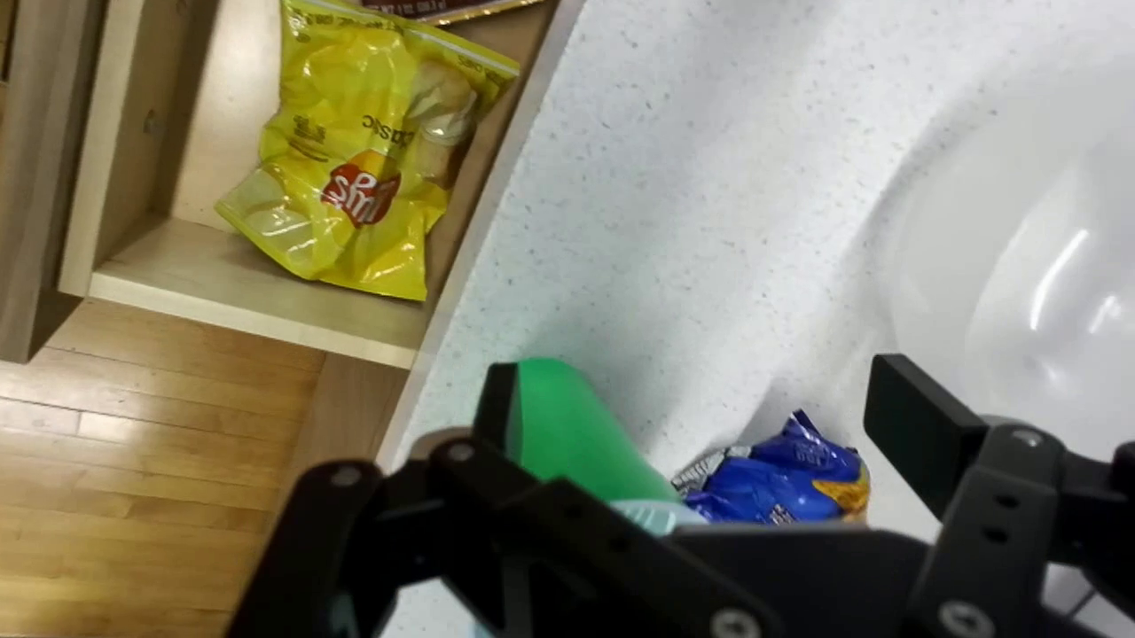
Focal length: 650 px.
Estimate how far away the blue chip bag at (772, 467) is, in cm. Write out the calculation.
Physical span ≈ 9.7 cm
Edge pixels: (679, 473), (863, 462)
Span in the image = √((863 - 679)² + (473 - 462)²) = 184 px
Depth = focal length · physical span / span in the image = 650 · 9.7 / 184 = 34.3 cm
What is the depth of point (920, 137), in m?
0.305
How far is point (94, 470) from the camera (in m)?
1.243
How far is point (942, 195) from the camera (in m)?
0.313
